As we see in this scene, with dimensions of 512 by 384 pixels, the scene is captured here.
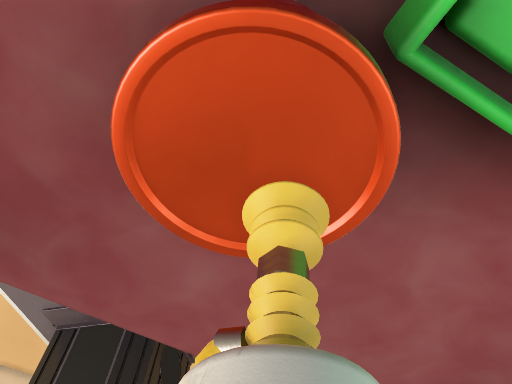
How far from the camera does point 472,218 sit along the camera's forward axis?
227 mm

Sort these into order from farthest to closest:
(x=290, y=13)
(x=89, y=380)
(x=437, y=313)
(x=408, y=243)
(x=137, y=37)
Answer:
(x=89, y=380), (x=437, y=313), (x=408, y=243), (x=137, y=37), (x=290, y=13)

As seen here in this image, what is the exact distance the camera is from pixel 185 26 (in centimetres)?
11.8

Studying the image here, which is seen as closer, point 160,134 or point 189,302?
point 160,134

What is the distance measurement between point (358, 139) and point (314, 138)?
0.01m

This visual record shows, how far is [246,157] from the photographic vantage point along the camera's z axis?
0.474 ft

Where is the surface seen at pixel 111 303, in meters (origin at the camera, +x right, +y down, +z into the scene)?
(-0.097, 0.075, 0.291)

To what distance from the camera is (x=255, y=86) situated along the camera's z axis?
0.424ft

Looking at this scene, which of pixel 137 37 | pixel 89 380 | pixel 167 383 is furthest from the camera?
pixel 167 383

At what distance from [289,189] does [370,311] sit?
0.19 metres

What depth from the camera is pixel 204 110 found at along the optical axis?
13.5 centimetres

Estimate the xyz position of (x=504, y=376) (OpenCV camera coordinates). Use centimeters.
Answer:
(17.7, 13.2, 31.0)

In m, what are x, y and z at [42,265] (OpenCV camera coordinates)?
(-0.134, 0.046, 0.273)

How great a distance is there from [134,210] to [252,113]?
129 mm

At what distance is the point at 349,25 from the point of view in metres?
0.17

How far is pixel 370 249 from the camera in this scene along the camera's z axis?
24.5 cm

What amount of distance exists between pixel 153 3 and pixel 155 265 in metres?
0.15

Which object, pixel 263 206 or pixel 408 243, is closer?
pixel 263 206

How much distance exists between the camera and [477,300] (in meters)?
0.26

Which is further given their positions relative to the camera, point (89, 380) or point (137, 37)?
point (89, 380)

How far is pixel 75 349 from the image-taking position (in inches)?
40.56

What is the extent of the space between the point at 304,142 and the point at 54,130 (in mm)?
136

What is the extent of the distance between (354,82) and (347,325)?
204 mm
